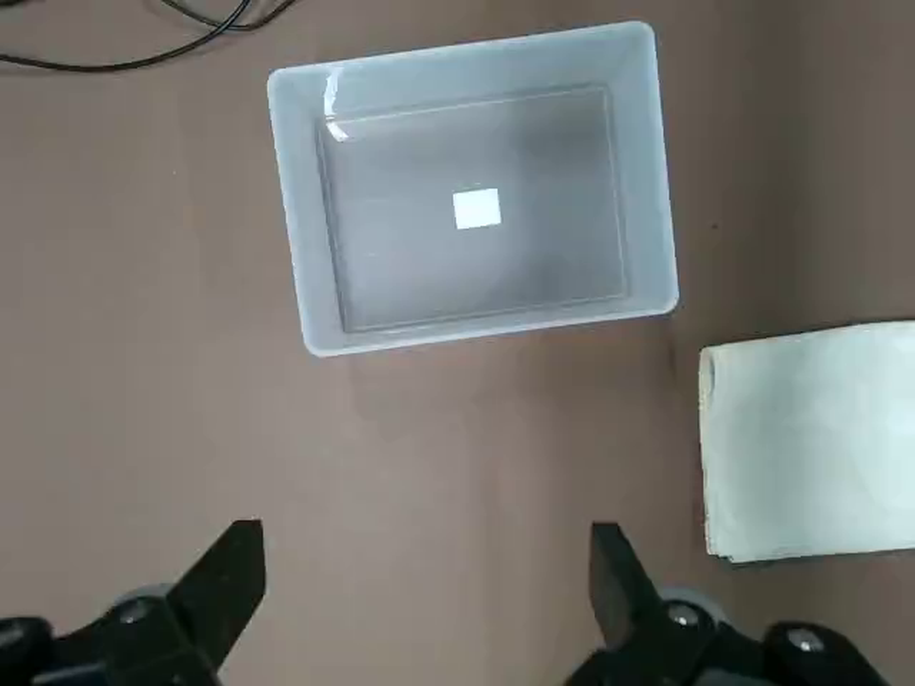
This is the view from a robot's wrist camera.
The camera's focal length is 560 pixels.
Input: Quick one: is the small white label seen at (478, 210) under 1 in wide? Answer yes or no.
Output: no
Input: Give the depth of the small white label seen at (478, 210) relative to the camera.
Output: 56.7 cm
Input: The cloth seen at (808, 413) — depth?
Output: 56.4 cm
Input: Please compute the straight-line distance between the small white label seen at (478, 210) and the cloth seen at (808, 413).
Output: 39.7 cm
